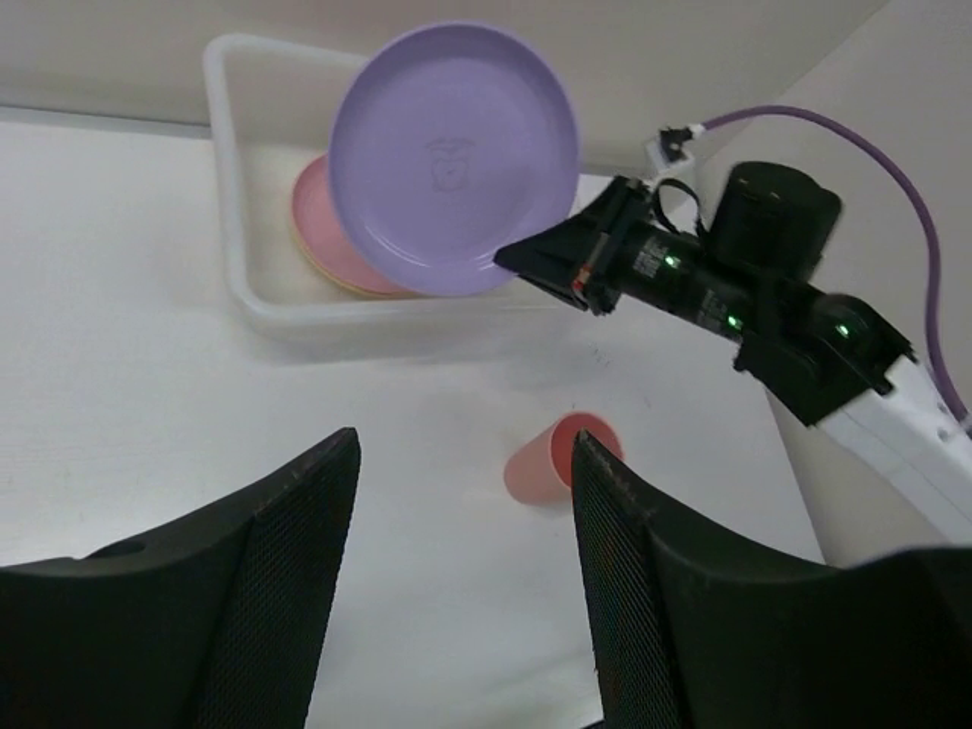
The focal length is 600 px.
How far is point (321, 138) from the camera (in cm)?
70.6
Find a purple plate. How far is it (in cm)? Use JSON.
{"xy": [453, 155], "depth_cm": 46.4}
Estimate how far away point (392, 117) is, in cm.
43.6
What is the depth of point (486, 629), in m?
0.609
